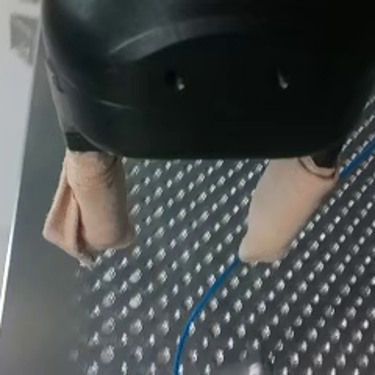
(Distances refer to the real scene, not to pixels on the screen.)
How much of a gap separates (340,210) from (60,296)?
0.27m

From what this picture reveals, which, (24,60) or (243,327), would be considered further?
(24,60)

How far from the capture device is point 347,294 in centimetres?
40.8

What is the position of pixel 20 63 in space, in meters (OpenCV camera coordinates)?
(-0.161, -0.120, 0.458)

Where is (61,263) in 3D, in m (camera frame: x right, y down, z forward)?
(-0.094, 0.057, 0.349)

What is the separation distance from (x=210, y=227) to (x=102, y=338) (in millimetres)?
132

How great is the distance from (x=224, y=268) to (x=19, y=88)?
0.25 meters

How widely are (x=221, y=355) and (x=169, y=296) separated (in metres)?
0.06

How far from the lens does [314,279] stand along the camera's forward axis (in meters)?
0.41

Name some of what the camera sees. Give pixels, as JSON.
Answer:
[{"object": "blue cable", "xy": [202, 305]}]

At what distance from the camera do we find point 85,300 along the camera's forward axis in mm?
339

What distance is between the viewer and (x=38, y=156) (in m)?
0.40

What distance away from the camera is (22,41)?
0.48 m

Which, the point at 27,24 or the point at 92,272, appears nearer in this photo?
the point at 92,272

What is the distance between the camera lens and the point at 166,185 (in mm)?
417

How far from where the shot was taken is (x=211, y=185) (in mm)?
432

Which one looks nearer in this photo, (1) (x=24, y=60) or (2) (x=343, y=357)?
(2) (x=343, y=357)

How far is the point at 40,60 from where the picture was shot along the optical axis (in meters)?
0.46
